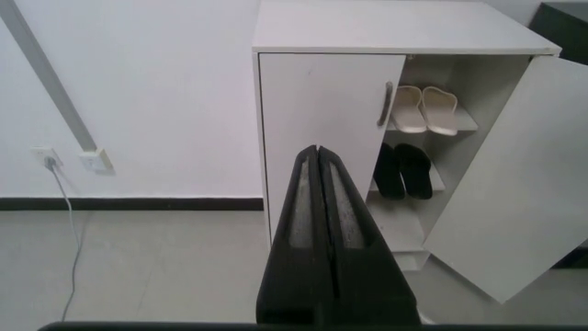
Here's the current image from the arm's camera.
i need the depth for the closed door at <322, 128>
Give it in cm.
57.8 cm
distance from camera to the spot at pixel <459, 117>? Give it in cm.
70.9 cm
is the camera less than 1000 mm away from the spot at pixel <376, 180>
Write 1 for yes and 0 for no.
1
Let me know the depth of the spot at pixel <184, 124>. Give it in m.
0.902 m
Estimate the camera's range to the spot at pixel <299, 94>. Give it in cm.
52.3 cm
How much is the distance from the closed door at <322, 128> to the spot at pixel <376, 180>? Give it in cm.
33.0 cm
